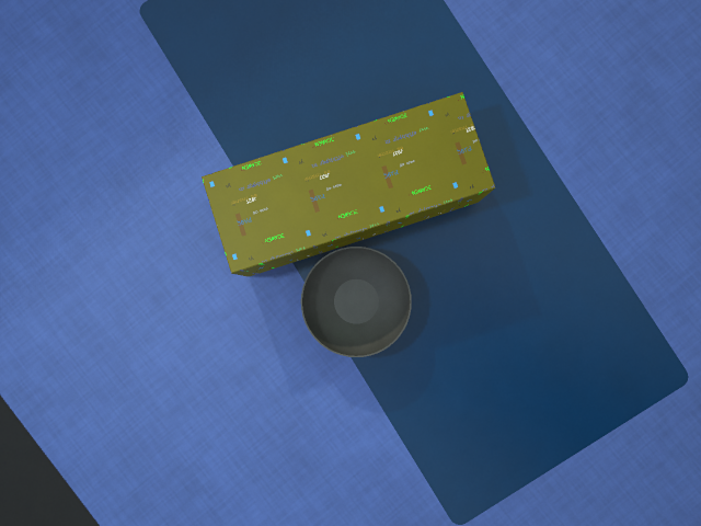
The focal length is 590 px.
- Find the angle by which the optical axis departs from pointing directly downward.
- approx. 4 deg
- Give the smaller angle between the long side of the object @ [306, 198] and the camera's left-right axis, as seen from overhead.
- approx. 18 deg
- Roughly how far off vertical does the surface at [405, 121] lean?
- approx. 90 deg
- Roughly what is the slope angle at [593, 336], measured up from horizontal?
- approx. 0 deg
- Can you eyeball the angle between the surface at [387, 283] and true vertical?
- approx. 53 deg
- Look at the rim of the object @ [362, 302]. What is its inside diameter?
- approx. 10.3 centimeters
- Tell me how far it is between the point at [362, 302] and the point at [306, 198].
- approx. 13.2 centimeters
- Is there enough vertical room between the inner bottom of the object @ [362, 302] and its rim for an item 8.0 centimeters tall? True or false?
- false
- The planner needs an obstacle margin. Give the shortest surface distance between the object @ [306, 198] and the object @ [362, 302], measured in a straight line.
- approx. 0.5 centimeters
